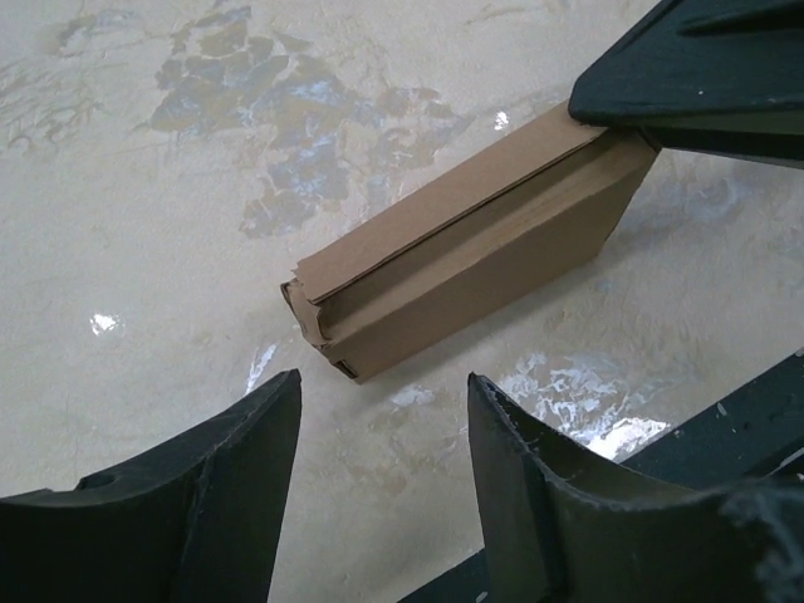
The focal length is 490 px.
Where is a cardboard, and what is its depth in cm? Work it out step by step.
Position in the image: (529, 207)
Opposite edges: (309, 341), (644, 140)
Size in the image = sqrt((644 - 309)^2 + (341 - 140)^2) = 391 px
Actual size ≈ 12.7 cm
Distance = focal length * actual size / size in the image = 490 * 12.7 / 391 = 15.9 cm
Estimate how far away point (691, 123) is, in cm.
13.0
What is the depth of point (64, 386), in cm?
22.8
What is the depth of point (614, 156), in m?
0.158
